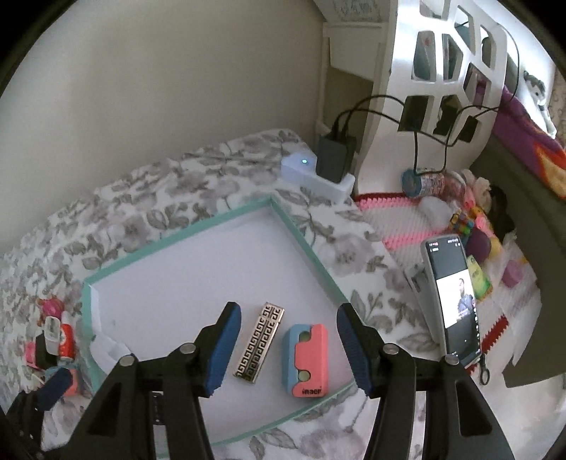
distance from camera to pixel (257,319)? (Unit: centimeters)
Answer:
21.2 cm
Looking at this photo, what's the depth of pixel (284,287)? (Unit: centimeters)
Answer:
23.3 cm
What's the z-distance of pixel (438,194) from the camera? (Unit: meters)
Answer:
0.323 m
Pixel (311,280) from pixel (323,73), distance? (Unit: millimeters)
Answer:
462 mm
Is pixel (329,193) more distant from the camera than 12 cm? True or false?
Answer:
true
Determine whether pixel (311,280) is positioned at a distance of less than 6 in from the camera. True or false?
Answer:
false
